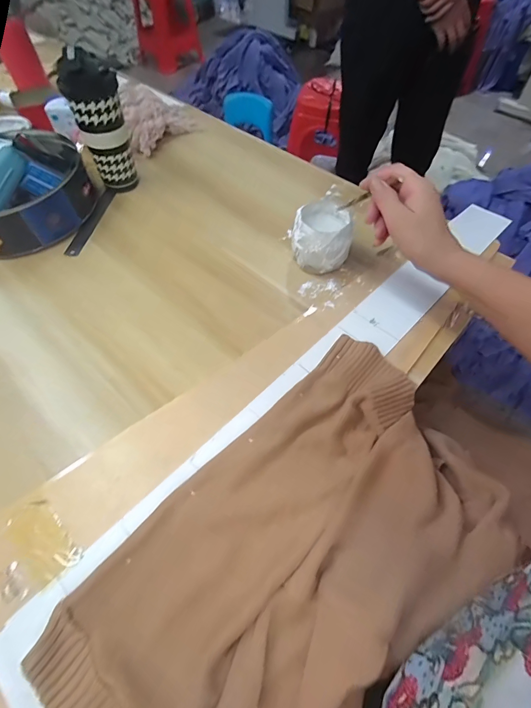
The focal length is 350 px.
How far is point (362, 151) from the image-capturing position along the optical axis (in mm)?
1480

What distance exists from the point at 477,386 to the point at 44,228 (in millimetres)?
1389

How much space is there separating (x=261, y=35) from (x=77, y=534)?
242.4 cm

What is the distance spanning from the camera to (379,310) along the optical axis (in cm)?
50.3

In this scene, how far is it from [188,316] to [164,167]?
0.40 m

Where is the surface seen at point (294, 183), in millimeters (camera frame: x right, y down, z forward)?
(57, -333, 673)

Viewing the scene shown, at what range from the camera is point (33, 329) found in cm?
50.0

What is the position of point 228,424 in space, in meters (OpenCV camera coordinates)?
(-0.045, 0.086, 0.420)

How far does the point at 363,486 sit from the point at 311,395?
0.373 ft

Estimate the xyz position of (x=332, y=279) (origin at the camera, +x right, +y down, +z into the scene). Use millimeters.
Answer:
(106, -118, 547)

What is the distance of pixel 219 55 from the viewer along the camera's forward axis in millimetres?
1928

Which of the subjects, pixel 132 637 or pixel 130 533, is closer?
pixel 132 637

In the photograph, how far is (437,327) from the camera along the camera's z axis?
1.636 ft

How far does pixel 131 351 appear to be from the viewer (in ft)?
1.57

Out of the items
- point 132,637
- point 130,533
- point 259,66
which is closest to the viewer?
point 132,637

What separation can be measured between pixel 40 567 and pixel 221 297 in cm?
38.0

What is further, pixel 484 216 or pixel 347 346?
pixel 484 216

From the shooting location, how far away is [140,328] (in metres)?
0.50

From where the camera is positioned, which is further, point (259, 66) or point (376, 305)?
point (259, 66)

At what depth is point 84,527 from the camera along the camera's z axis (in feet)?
1.15

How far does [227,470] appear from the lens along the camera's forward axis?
1.204 feet

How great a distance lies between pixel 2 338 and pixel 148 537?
36.8 centimetres

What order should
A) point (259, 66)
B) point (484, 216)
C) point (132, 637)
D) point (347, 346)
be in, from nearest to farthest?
point (132, 637) → point (347, 346) → point (484, 216) → point (259, 66)
